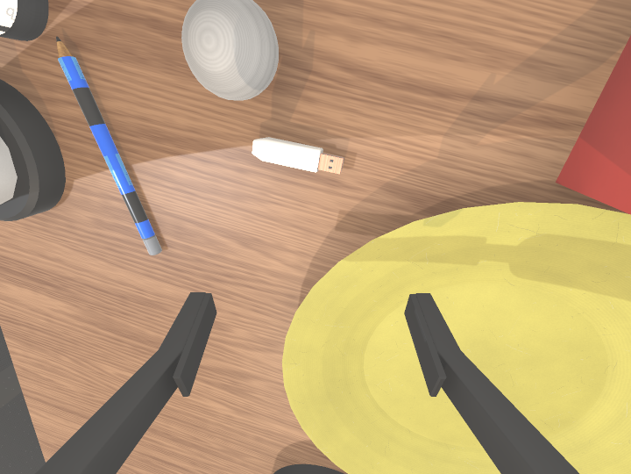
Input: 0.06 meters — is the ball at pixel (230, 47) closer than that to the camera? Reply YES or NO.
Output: NO.
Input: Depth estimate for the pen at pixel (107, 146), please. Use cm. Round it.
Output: Estimated at 17 centimeters.
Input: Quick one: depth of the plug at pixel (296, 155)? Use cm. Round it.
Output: That's 15 centimeters.
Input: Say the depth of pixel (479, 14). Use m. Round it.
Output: Depth: 0.12 meters.
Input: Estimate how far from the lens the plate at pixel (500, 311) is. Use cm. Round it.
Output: The depth is 17 centimeters.
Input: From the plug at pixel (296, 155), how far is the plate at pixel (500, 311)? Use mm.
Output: They're about 145 millimeters apart.
